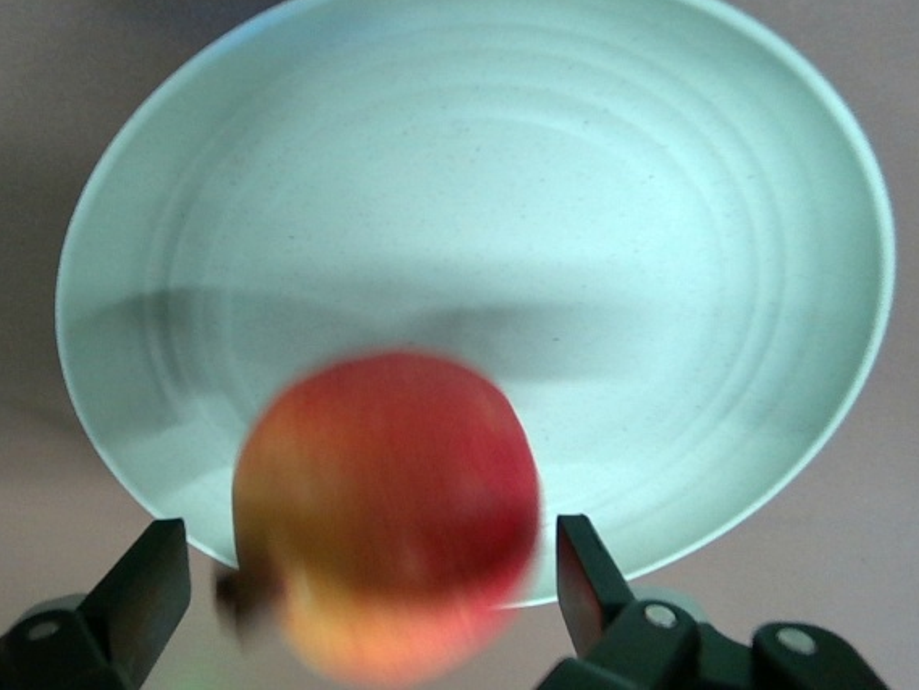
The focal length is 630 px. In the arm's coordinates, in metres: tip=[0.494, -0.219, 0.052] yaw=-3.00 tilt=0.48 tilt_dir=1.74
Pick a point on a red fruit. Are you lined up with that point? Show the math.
Red fruit: at (386, 487)
Spot straight below the gripper: (373, 532)
Error right in the image: about 0.005 m
Error up in the image: about 0.026 m
Image right, in the arm's axes = (cos(yaw), sin(yaw)) = (cos(-3.00), sin(-3.00)) = (-0.990, -0.141)
Image up, in the arm's axes = (-sin(yaw), cos(yaw)) = (0.141, -0.990)
Move = error right * image right + error up * image up = 0.005 * (-0.990, -0.141) + 0.026 * (0.141, -0.990) = (-0.001, -0.026) m
Target = tip + move = (0.494, -0.219) + (-0.001, -0.026) = (0.493, -0.245) m
Distance to move = sqrt((-0.001)^2 + (-0.026)^2) = 0.026 m
Lined up (within 0.02 m)? 0.026 >= 0.02, so no
